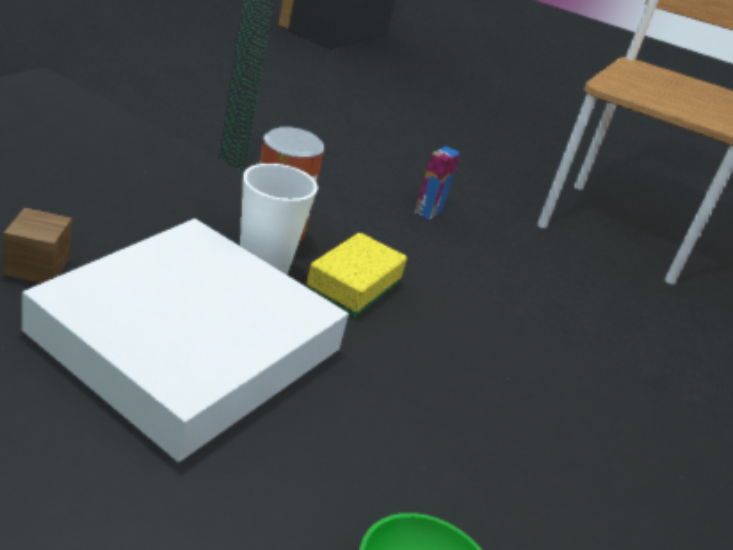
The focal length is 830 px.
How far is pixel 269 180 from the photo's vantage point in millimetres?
867

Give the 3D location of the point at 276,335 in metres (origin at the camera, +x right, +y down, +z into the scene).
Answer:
(-0.080, 0.053, 0.728)

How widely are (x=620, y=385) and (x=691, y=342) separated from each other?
1497mm

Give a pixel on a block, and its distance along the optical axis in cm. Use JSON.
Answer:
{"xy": [36, 246], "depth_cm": 75.4}

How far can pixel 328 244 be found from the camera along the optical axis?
0.958 meters

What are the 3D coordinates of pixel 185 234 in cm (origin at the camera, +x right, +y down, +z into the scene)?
(-18.4, -4.1, 82.7)

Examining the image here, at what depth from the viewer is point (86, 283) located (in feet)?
2.371

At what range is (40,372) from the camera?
68.1cm

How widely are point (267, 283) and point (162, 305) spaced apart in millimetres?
109

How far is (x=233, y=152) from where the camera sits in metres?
2.325

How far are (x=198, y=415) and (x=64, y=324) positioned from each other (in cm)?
14.5

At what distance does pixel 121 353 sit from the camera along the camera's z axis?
661 millimetres

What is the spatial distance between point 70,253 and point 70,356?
0.180 meters

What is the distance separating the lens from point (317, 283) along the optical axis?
86.0 cm

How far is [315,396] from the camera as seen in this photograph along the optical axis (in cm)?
74.4

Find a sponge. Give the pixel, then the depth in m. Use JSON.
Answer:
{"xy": [356, 273], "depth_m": 0.859}
